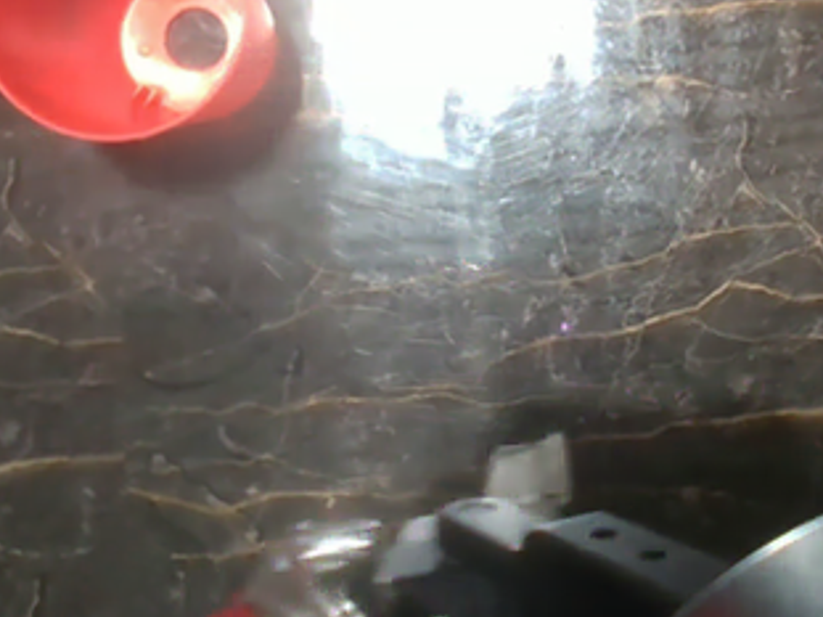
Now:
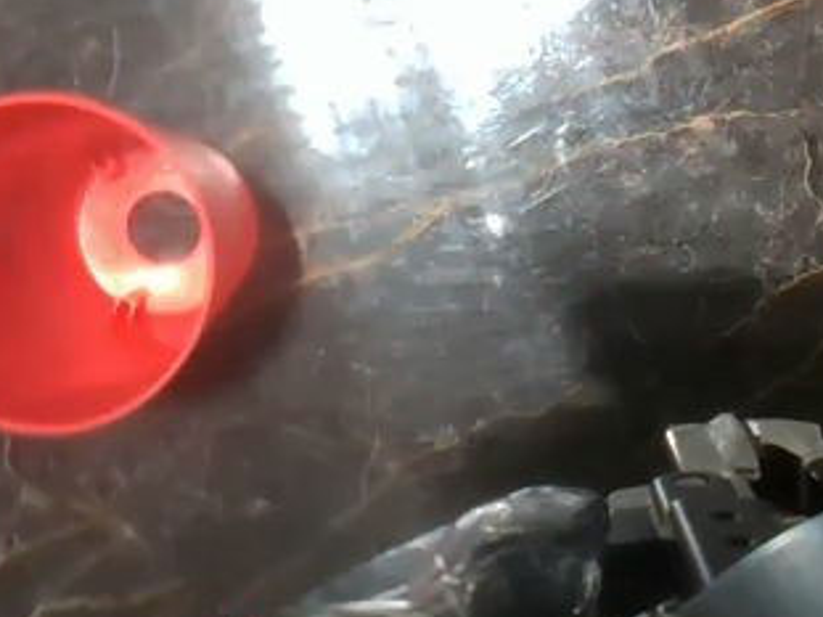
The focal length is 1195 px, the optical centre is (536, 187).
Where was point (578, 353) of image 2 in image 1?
[509, 244]
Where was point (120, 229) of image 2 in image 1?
[159, 28]
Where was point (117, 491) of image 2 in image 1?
[90, 248]
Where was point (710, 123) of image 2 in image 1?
[672, 84]
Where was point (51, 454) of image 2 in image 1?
[44, 202]
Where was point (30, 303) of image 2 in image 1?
[71, 58]
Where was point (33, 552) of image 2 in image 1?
[2, 280]
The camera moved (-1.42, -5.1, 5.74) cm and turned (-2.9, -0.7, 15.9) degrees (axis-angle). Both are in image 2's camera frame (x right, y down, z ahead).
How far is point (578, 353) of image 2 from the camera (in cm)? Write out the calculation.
Same point in image 1: (509, 244)
Lens distortion: small
With the camera's turn undone = (509, 244) rotated by (2.9, 0.7, -15.9) degrees = (532, 187)
Parallax in y = 187 - 353 = -166 px
Pixels from centre = 187 - 187 = 0 px
Depth = (focal length * move down - pixels from centre * move ahead) / parallax = (1195 * (-5.1) - 0 * 5.74) / (-166) = (-6094.5 - 0) / (-166) = -6094.5 / (-166) = 36.7 cm
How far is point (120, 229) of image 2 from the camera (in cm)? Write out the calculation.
Same point in image 1: (159, 28)
Lens distortion: small
With the camera's turn undone = (159, 28) rotated by (2.9, 0.7, -15.9) degrees = (135, 76)
Parallax in y = 76 - 229 = -153 px
Pixels from centre = 76 - 187 = -111 px
Depth = (focal length * move down - pixels from centre * move ahead) / parallax = (1195 * (-5.1) - (-111) * 5.74) / (-153) = (-6094.5 - (-637.14)) / (-153) = -5457.36 / (-153) = 35.7 cm
